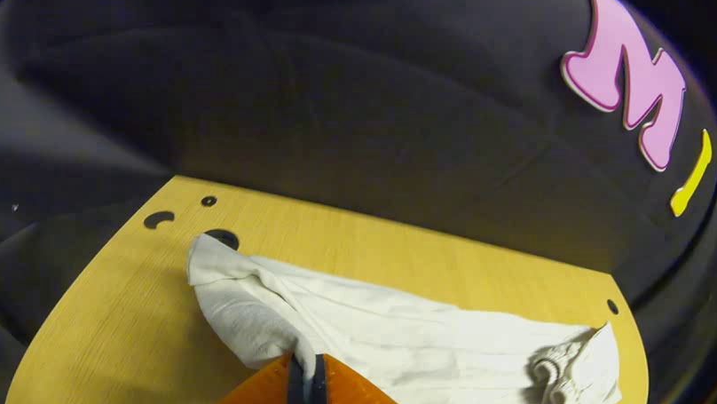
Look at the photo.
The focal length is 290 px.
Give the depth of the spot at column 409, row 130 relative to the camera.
0.308 meters
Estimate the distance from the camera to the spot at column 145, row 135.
0.315 meters
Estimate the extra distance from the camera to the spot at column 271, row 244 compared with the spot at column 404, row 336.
0.085 meters
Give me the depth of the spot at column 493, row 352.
0.273 meters
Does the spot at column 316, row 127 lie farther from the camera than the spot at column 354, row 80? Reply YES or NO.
YES
